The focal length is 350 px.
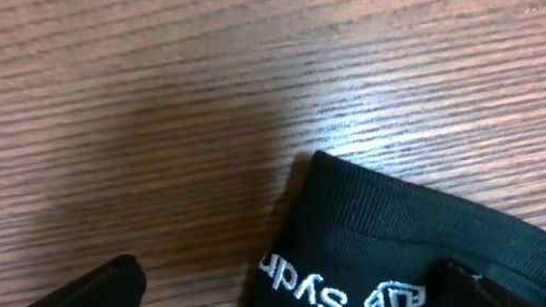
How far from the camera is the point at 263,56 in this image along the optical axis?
114 mm

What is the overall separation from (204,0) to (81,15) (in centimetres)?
4.0

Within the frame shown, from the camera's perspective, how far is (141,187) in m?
0.11

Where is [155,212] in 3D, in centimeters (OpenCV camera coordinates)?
(-3.7, 1.8, 11.2)

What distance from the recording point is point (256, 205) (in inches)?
4.41

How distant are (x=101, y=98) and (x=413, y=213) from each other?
0.10m

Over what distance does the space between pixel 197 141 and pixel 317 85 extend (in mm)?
42

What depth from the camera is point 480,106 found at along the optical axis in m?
0.11

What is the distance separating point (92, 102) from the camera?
11.4 centimetres

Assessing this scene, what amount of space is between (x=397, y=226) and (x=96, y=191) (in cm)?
9.2

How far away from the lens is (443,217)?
3.84 inches

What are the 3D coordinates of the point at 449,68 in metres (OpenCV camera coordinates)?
(0.059, -0.028, 0.113)

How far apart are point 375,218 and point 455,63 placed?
0.200 feet

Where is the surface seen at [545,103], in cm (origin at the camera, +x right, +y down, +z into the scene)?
(9.2, -1.7, 11.3)

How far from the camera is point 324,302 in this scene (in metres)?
0.10

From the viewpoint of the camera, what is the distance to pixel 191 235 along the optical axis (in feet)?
0.37

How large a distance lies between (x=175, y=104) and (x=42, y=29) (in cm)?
4.9

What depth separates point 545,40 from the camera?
4.45 inches
